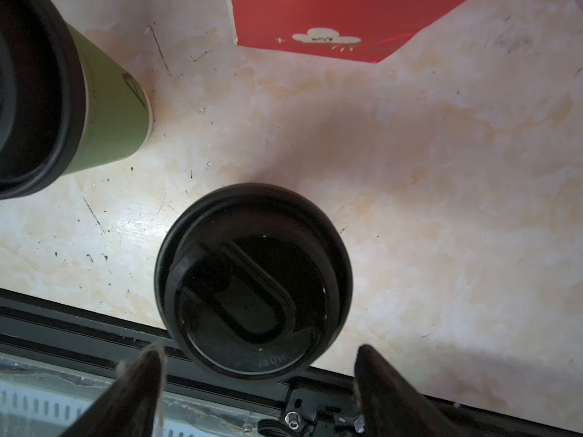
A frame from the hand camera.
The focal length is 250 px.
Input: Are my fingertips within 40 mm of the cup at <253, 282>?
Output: Yes.
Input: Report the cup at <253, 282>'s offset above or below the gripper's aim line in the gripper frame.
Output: Up by 23 mm.
